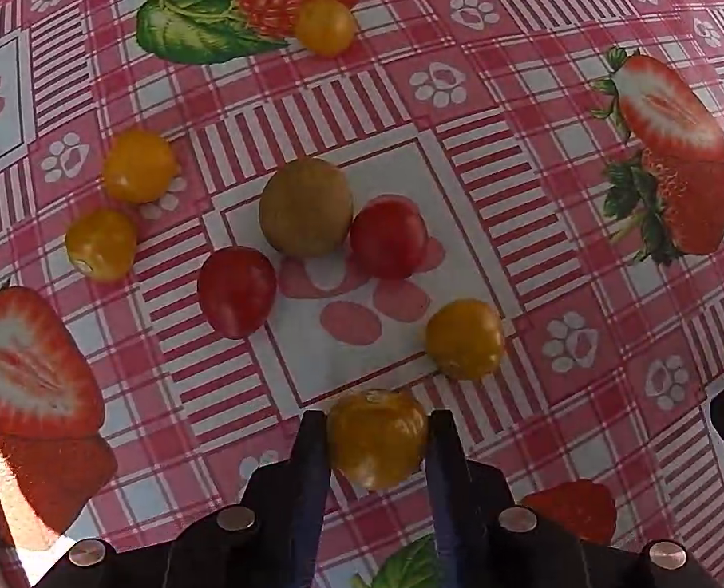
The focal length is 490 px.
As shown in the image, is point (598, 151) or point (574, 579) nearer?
point (574, 579)

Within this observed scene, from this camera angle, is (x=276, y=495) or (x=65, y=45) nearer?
(x=276, y=495)

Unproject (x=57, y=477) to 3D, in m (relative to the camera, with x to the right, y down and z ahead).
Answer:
(-0.093, 0.055, 0.121)

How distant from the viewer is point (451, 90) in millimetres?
150

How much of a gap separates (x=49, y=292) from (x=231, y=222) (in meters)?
0.06

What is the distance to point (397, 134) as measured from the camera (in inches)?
5.78

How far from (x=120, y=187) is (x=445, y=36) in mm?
118

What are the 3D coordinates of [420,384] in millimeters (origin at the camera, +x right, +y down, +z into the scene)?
(16, 25, 133)

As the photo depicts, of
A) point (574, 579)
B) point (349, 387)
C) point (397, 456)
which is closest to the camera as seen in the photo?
point (574, 579)

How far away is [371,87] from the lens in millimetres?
149

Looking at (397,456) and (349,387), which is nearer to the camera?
(397,456)

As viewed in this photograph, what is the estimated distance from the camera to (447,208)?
0.470ft

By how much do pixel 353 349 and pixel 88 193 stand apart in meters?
0.10

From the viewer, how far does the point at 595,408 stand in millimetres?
134

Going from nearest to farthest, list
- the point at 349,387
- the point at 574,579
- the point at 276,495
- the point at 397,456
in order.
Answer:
the point at 574,579
the point at 276,495
the point at 397,456
the point at 349,387

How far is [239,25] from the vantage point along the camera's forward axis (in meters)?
0.15

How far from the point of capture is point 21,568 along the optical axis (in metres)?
0.11

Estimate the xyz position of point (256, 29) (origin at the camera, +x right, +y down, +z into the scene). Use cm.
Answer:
(-3.7, -9.2, 15.2)

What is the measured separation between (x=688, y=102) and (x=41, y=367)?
0.26m

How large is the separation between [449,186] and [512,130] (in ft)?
0.10

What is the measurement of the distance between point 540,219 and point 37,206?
6.42 inches

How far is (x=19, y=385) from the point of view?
12.5 centimetres

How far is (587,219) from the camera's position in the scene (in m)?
0.15
